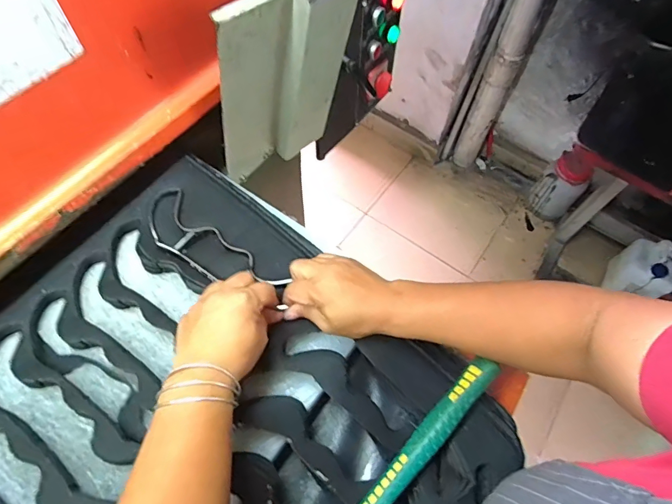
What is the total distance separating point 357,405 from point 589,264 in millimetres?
1677

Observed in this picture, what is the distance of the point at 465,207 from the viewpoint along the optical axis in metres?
1.873

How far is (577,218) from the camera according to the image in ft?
5.110

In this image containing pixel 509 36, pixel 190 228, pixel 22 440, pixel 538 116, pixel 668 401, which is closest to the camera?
pixel 668 401

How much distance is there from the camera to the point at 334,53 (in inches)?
22.42

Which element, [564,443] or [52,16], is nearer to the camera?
[52,16]

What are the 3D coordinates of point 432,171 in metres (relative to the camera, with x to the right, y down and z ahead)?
(0.446, -0.371, 1.936)

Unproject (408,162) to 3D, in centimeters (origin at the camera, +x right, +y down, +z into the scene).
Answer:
(32.8, -40.5, 190.6)

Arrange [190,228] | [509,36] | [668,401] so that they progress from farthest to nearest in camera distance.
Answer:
1. [509,36]
2. [190,228]
3. [668,401]

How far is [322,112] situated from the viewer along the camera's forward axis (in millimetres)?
655

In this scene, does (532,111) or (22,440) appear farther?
(532,111)

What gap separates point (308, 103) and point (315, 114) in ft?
0.122

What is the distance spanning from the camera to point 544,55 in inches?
59.09

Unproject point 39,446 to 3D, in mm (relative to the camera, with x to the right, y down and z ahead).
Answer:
(-276, 182, 423)

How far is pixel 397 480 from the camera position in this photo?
390 millimetres

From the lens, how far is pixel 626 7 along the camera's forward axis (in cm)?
124.5

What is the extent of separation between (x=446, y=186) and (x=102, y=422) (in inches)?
67.98

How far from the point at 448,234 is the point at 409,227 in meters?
0.169

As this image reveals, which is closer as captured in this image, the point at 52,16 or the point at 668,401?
the point at 668,401

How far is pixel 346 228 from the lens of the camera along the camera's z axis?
1796 mm

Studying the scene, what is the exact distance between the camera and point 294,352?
474mm

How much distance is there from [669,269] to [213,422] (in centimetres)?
169.8

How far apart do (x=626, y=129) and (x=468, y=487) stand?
1.071m
